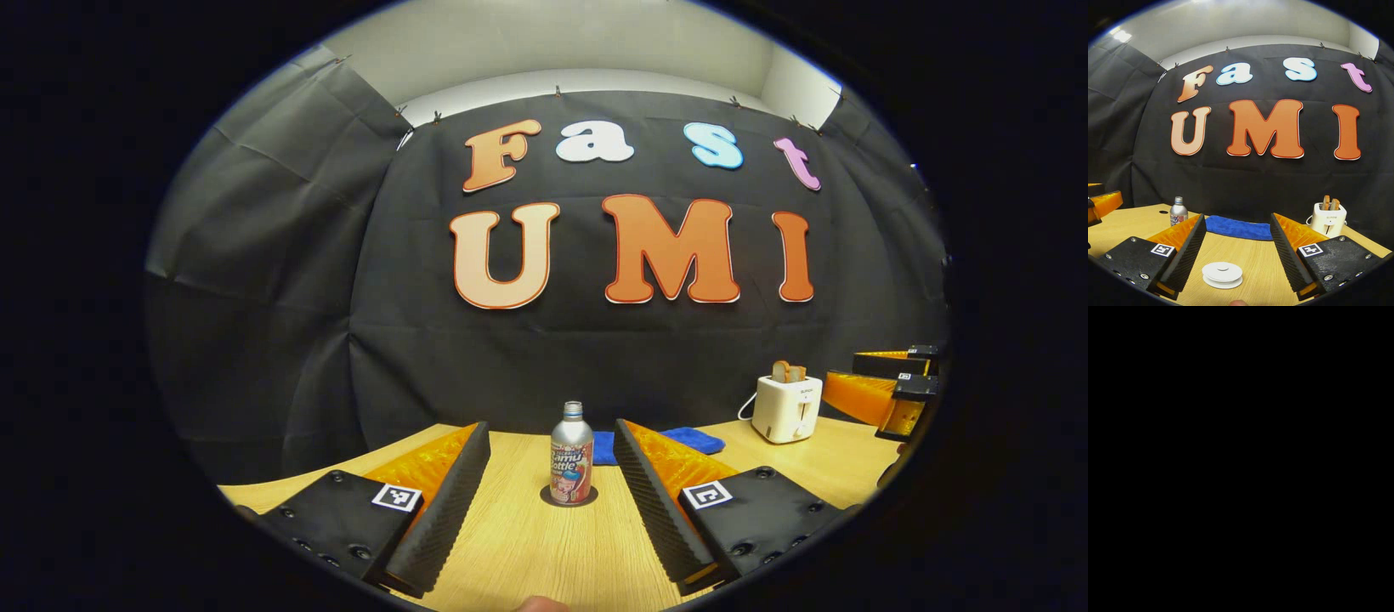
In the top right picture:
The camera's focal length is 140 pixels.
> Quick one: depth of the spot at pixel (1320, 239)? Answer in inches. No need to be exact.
3 in
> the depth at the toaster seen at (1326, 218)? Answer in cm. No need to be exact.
31 cm
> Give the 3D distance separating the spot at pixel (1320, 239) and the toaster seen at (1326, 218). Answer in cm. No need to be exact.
35 cm
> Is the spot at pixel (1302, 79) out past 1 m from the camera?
No
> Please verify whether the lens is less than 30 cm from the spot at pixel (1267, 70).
No
